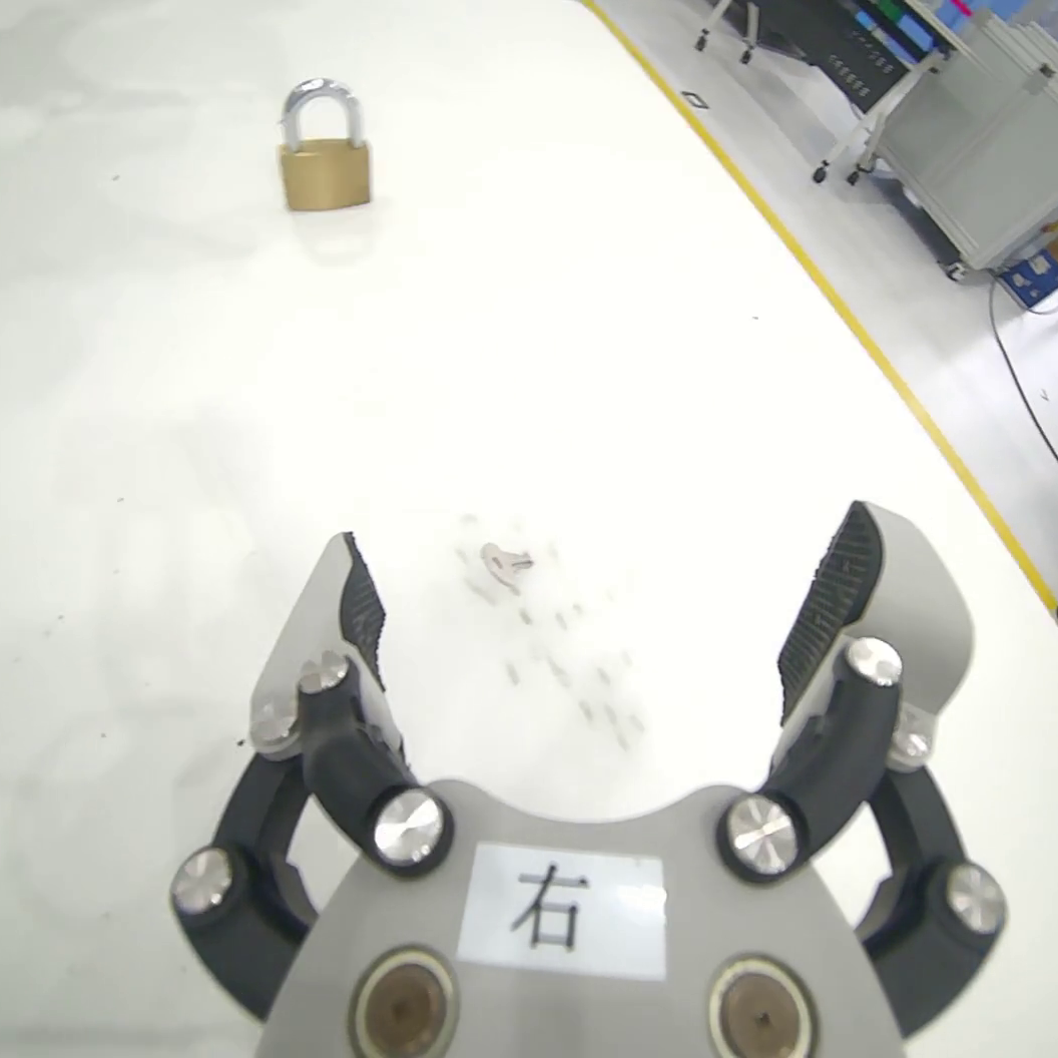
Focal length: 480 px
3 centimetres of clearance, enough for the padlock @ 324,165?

no

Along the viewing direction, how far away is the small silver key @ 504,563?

Maybe 20.5 centimetres.

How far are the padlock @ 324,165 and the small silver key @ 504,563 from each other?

Best guess: 22.1 centimetres.

